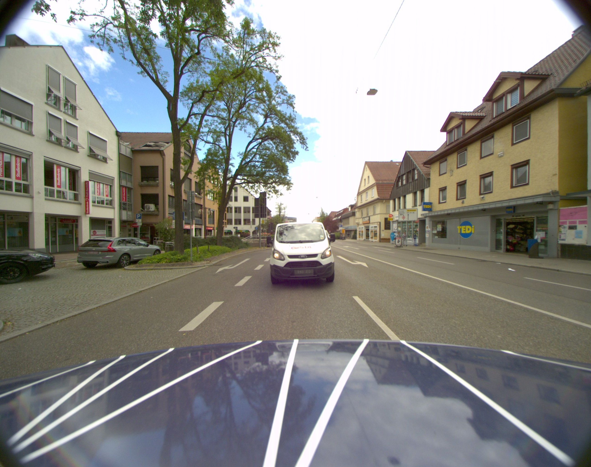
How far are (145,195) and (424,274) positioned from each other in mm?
28815

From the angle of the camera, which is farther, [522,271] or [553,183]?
[553,183]

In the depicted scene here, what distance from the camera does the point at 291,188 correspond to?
67.1ft

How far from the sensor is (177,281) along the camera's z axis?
806 cm

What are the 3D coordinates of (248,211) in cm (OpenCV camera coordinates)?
(-1387, -687, 5974)

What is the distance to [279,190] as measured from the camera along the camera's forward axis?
21.1 metres

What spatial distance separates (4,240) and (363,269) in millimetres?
24241

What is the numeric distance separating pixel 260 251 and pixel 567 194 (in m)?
20.1

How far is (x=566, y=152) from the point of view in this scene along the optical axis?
35.8ft

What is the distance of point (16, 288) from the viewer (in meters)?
7.35

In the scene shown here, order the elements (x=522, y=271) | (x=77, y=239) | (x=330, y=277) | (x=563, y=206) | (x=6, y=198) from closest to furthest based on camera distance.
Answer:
(x=330, y=277)
(x=522, y=271)
(x=563, y=206)
(x=6, y=198)
(x=77, y=239)

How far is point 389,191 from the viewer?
113ft

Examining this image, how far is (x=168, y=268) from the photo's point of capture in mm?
10333

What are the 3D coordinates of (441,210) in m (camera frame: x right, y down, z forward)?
(13.80, -2.46, 19.83)

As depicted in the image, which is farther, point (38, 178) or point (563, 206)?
point (38, 178)

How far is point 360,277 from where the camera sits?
25.1 feet

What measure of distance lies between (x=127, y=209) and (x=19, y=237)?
28.6 feet

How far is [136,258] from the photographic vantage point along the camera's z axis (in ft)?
40.0

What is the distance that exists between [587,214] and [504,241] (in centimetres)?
451

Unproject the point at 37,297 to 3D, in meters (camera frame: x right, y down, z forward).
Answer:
(-7.83, 1.85, 6.28)

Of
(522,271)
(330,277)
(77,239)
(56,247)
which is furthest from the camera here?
(77,239)

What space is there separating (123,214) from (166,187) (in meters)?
5.30
